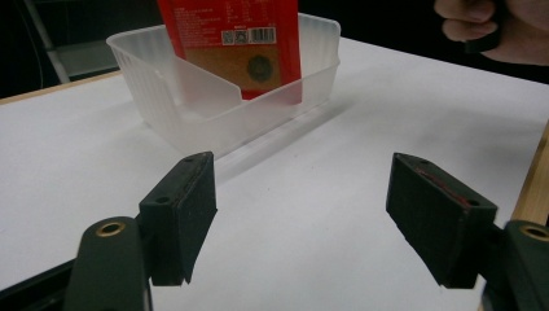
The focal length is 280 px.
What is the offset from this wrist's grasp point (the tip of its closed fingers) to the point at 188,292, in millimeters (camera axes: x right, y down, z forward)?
(-63, 78, 59)

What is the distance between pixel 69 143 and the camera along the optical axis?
28.8 cm

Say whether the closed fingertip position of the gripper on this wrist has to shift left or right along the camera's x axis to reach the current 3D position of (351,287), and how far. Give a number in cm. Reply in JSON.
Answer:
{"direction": "right", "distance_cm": 3.9}

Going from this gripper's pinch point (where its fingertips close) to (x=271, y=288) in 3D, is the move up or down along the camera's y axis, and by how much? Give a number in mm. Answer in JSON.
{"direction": "down", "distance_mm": 77}

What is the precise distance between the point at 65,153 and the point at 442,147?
0.39 meters

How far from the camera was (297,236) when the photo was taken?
205mm

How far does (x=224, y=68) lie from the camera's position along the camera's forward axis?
0.31 m

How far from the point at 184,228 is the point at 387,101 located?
0.36m

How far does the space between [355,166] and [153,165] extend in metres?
0.19

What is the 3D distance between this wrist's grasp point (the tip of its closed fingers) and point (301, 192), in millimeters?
131

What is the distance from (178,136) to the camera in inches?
10.16

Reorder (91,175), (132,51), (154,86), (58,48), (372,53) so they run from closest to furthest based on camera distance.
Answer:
(154,86), (91,175), (132,51), (372,53), (58,48)

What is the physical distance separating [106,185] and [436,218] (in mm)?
252

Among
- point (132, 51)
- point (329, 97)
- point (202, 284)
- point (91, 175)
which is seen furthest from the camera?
point (329, 97)

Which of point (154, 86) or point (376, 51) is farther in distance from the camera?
point (376, 51)

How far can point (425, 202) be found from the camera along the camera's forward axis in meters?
0.08

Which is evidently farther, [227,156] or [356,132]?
[356,132]

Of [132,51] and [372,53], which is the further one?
[372,53]

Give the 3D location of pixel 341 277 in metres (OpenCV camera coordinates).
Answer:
(0.044, 0.080, 0.181)

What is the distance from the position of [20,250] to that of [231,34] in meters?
0.25

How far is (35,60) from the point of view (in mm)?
1383

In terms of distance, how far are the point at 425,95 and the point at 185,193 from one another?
41.2 centimetres

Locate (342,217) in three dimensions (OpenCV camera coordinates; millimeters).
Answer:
(54, 49, 221)

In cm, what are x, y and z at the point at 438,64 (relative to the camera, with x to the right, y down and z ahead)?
(29.4, -16.2, 49.6)

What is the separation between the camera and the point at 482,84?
1.414 feet

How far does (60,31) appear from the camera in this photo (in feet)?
4.50

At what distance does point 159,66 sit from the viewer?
1.050 feet
